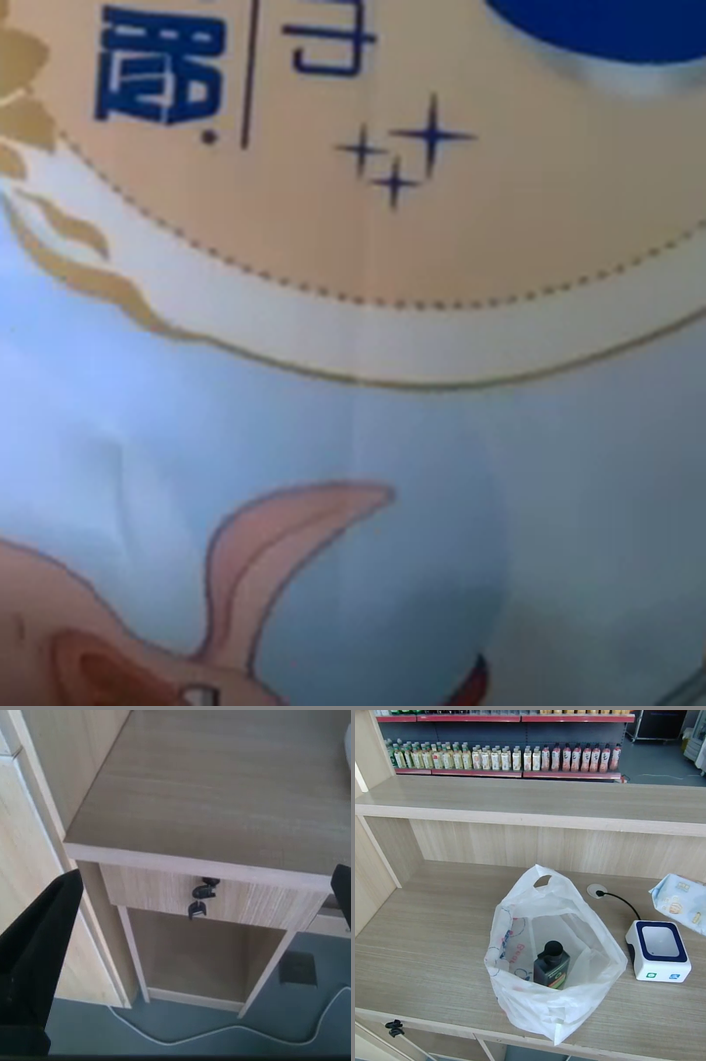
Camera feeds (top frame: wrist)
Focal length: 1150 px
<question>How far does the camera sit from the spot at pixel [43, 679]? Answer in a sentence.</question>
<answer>The camera is 0.071 m from the spot at pixel [43, 679].</answer>
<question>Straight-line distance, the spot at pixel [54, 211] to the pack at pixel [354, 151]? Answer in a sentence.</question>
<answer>My estimate is 0.018 m.</answer>
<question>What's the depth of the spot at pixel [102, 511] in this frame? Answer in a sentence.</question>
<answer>The spot at pixel [102, 511] sits about 0.069 m away.</answer>
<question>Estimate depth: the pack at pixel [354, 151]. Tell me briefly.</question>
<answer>Roughly 0.065 m from the viewpoint.</answer>
